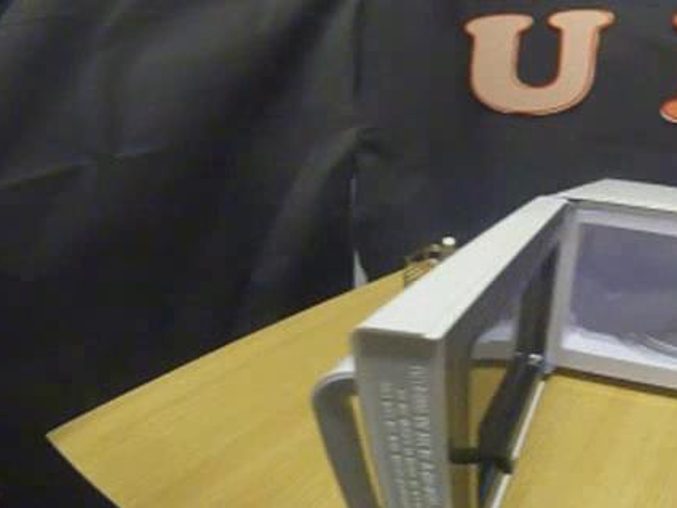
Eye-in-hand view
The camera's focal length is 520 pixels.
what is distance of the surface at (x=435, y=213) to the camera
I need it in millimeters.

~1170 millimeters.

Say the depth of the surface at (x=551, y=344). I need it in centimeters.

~47.9 centimeters.

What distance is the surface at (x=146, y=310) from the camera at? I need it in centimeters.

~107.8 centimeters.

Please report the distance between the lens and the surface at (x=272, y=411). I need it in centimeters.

~50.6 centimeters.

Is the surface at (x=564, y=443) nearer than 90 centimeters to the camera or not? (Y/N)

Y.

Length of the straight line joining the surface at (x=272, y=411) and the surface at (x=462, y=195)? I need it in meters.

~0.754 meters.

